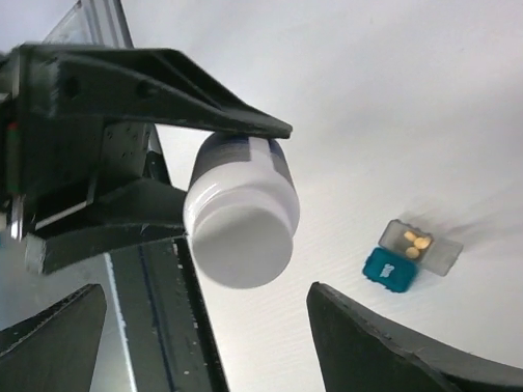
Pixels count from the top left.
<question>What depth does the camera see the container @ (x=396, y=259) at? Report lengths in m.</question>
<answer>0.347</answer>
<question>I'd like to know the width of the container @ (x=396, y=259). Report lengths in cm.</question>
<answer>4.0</answer>
